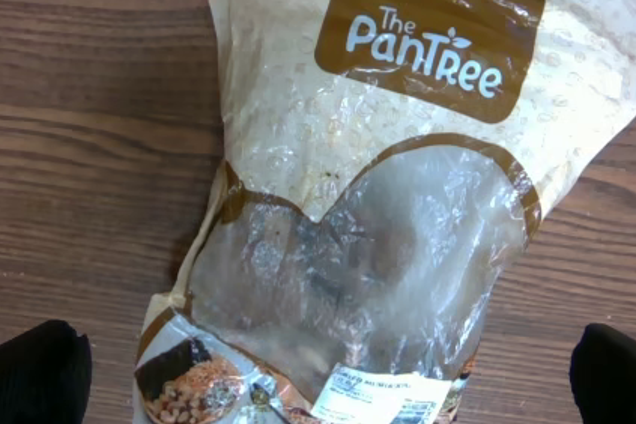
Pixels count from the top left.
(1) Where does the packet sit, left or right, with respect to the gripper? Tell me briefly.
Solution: The packet? right.
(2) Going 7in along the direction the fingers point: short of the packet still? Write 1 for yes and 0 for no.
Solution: 0
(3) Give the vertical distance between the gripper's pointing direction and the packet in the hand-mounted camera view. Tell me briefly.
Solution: Jog 1.5in up.
